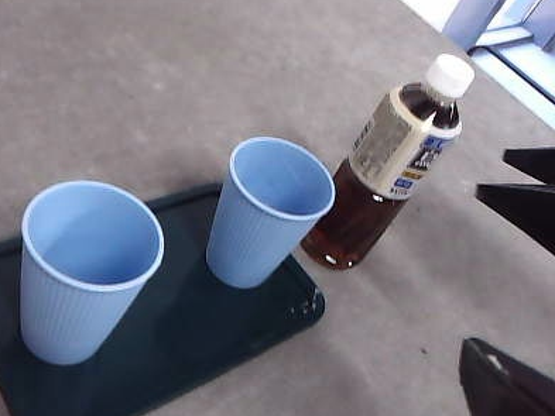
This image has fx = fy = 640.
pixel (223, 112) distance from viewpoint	0.698 m
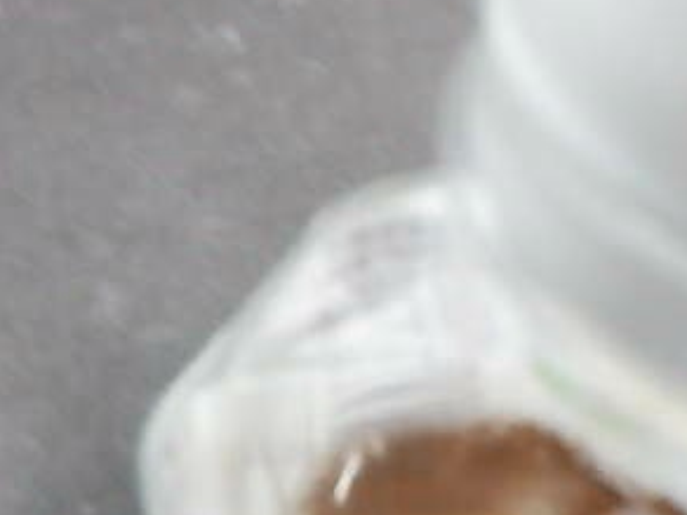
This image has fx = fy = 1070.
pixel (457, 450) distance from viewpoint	0.164 m
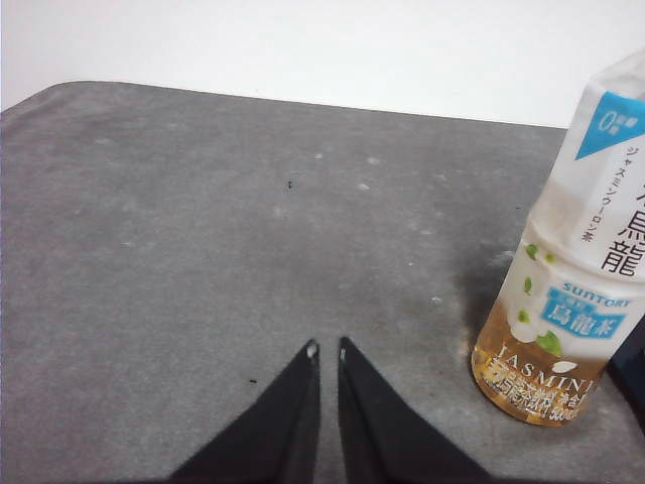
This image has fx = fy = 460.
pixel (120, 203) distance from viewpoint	0.397 m
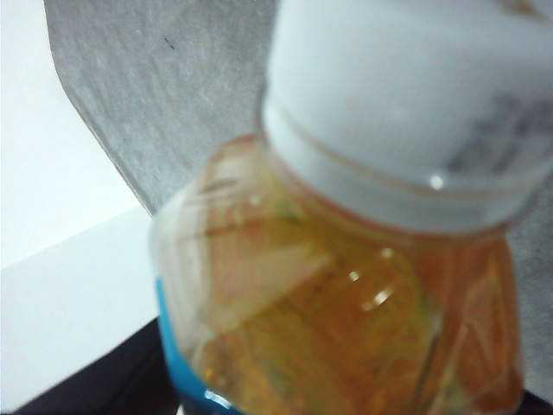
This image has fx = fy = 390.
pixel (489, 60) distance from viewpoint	0.183 m
